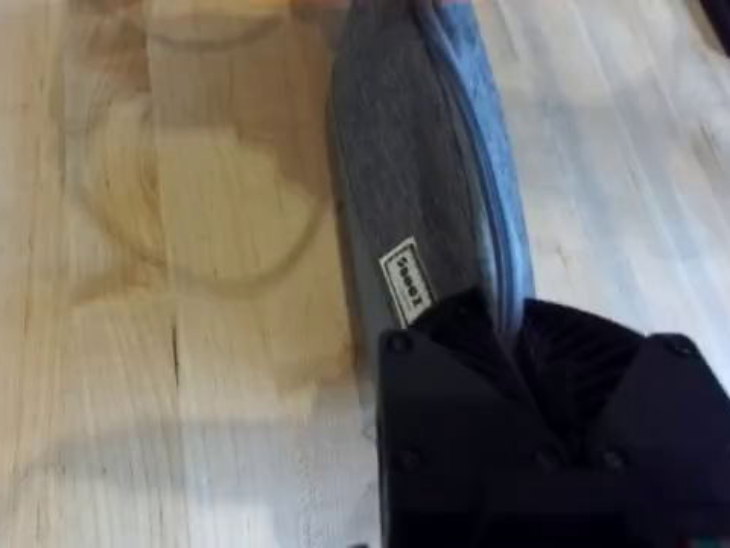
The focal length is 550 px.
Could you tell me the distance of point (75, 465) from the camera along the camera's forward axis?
24.1cm

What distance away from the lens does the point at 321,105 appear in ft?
1.067

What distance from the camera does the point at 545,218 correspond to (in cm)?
31.9

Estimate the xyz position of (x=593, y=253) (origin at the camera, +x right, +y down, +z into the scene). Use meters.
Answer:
(0.130, -0.012, 0.315)

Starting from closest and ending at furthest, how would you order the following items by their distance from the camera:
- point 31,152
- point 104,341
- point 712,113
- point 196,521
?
point 196,521 < point 104,341 < point 31,152 < point 712,113

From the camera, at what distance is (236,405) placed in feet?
0.847

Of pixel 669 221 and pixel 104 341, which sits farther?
pixel 669 221

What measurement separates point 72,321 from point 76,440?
2.18 inches

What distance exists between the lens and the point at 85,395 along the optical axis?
0.825ft

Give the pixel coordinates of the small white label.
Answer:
[406,285]

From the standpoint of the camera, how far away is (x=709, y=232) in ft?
1.086

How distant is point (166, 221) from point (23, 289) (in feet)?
0.240

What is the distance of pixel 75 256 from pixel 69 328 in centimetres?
3.7

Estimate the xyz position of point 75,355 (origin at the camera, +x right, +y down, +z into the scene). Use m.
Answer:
(-0.134, 0.038, 0.257)

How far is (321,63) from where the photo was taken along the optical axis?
0.336 m

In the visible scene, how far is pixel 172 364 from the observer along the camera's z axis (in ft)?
0.857

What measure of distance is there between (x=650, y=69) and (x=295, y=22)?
0.237 meters

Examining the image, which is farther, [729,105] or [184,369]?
[729,105]
